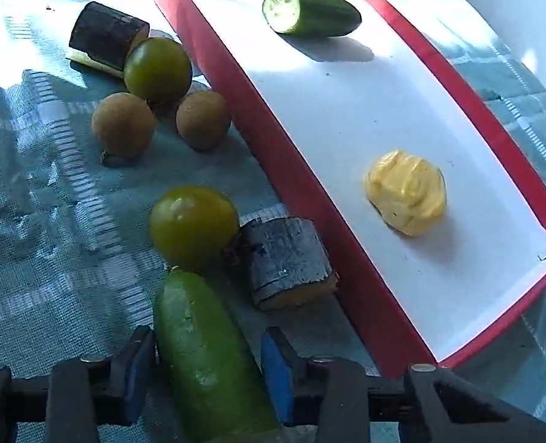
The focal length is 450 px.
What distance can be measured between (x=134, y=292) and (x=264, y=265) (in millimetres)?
52

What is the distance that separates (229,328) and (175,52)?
0.453 ft

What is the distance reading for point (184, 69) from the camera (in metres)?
0.213

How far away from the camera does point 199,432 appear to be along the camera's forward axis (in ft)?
0.443

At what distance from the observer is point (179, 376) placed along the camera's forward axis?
0.144m

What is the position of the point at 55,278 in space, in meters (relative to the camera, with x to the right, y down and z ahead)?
(-0.083, 0.022, 0.159)

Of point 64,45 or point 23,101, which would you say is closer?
point 23,101

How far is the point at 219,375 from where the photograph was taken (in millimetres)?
140

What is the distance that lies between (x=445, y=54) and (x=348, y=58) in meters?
0.165

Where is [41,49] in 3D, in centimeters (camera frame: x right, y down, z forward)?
(-12.5, -9.7, 21.6)

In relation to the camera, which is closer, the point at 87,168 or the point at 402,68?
the point at 87,168

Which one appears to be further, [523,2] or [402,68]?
[523,2]

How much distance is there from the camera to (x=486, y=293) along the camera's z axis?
252mm

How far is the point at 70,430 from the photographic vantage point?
62 mm

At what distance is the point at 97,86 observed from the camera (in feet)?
0.720

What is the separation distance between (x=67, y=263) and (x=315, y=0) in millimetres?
238

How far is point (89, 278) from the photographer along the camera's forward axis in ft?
0.541
